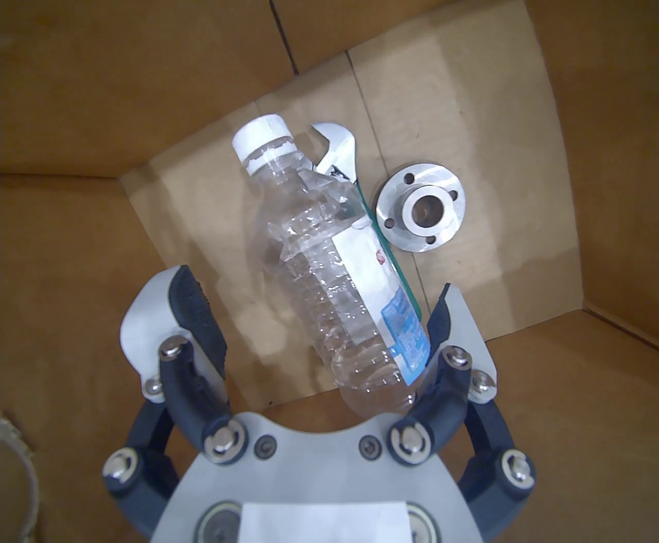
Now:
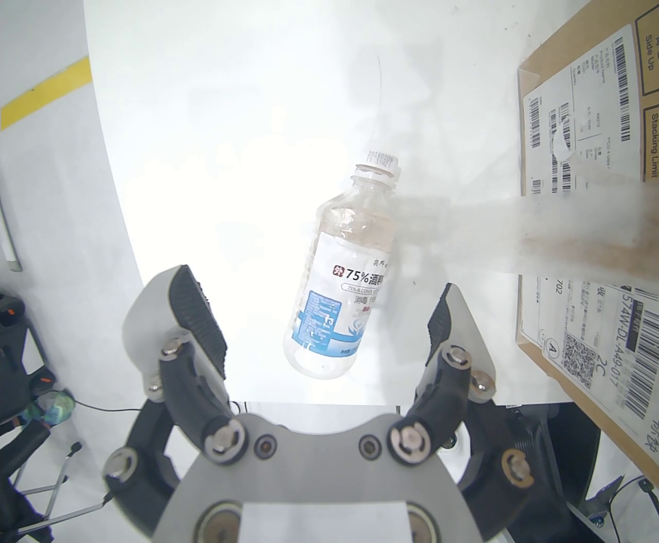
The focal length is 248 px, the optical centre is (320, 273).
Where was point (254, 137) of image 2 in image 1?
out of view
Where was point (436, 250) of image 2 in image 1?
hidden
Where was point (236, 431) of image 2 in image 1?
on the gripper
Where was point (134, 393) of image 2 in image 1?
hidden
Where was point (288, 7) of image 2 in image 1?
out of view
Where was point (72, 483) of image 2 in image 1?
out of view
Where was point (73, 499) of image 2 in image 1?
out of view
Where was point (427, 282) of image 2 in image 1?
hidden
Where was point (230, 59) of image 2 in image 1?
out of view
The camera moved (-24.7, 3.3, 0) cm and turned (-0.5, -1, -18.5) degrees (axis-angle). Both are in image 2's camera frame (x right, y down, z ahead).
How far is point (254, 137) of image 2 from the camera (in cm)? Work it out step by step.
In image 1: out of view, so can't triangulate
Depth ≈ 21.7 cm
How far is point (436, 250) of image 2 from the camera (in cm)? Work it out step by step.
In image 1: hidden, so can't triangulate
Depth ≈ 21.8 cm
